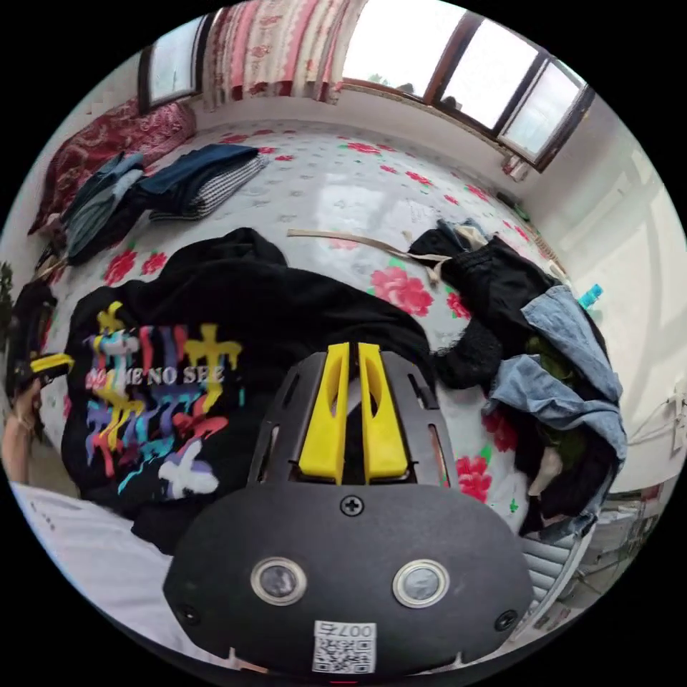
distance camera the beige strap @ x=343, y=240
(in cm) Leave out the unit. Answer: 52.4
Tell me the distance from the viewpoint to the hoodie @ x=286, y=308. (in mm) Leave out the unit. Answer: 322
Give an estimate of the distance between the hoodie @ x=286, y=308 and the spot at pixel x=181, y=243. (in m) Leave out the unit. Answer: 0.475
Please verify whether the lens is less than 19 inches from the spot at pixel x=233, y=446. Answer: Yes.
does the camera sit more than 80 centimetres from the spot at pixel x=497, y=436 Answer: No.
